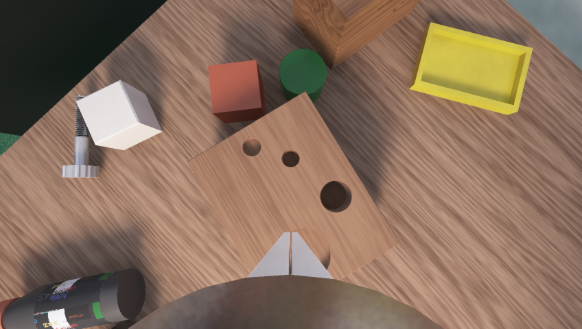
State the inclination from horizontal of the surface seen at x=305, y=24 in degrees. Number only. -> 90
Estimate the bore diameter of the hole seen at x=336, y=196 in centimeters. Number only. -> 2.3
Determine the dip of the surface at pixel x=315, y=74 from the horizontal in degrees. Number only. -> 0
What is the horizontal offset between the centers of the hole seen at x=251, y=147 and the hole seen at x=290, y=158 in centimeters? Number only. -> 3.0
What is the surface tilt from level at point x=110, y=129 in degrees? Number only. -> 0
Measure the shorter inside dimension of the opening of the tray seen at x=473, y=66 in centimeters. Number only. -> 5.3
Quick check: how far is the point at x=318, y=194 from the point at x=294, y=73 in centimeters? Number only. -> 11.0
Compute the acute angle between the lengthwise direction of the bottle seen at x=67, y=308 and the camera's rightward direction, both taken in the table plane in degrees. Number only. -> 11
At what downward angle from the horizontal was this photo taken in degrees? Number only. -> 86
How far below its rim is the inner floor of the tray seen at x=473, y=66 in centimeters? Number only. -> 0.8
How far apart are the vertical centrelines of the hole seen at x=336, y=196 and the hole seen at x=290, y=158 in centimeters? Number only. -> 4.3
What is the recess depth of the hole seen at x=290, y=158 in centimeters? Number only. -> 1.1
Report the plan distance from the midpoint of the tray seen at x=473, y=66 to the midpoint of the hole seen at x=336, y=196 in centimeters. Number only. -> 18.4
